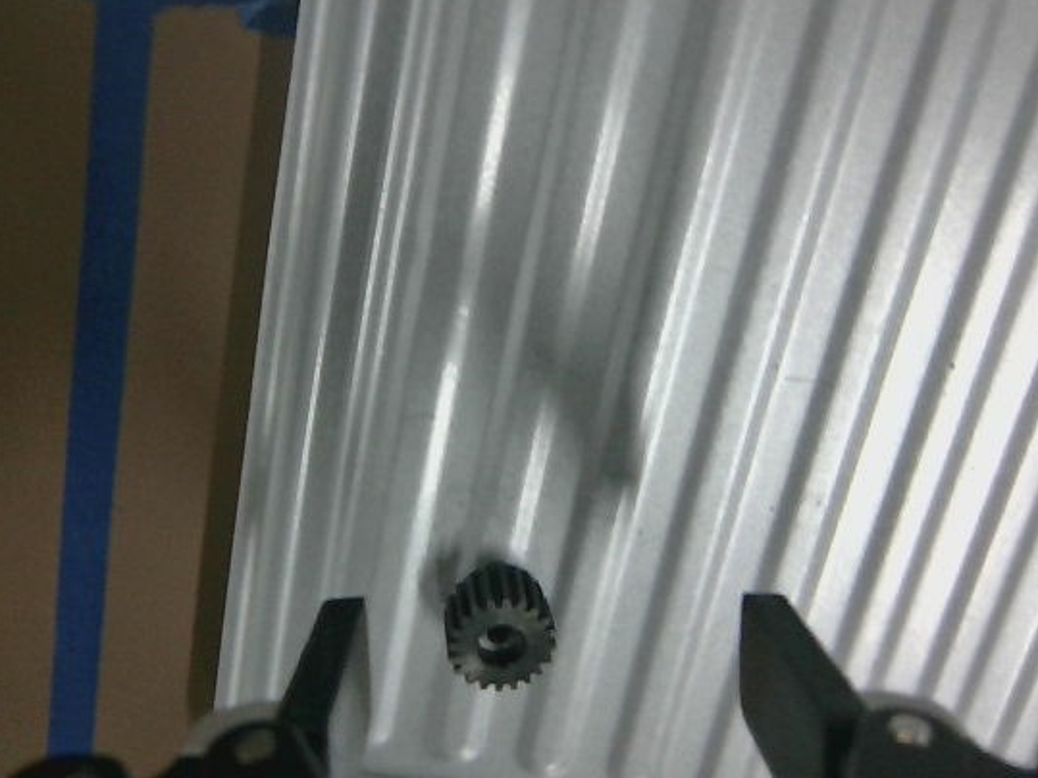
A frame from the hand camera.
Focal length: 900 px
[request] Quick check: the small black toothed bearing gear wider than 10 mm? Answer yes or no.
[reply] Yes.
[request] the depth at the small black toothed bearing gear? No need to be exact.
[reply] Approximately 171 mm.
